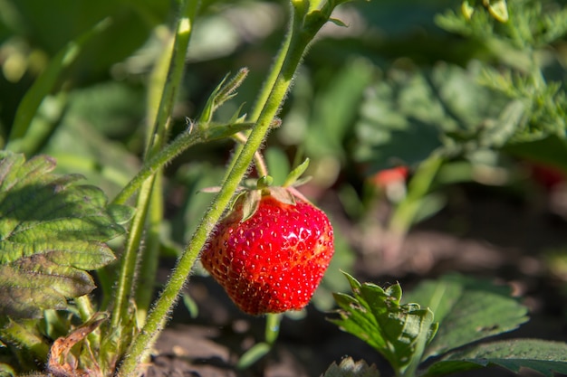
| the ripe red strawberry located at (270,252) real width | 3.1 cm |
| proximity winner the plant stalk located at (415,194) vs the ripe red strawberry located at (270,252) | The ripe red strawberry |
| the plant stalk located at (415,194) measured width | 0.6 cm |
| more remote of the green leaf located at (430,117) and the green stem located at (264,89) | The green leaf |
